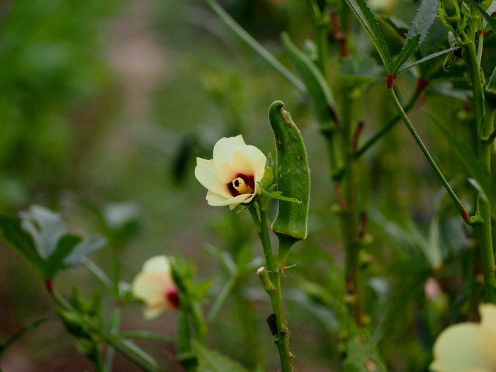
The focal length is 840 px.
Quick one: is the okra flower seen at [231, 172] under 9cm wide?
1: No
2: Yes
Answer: 2
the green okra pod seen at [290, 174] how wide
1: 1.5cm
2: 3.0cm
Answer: 2
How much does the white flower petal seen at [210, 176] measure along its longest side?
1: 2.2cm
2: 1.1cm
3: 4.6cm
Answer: 3
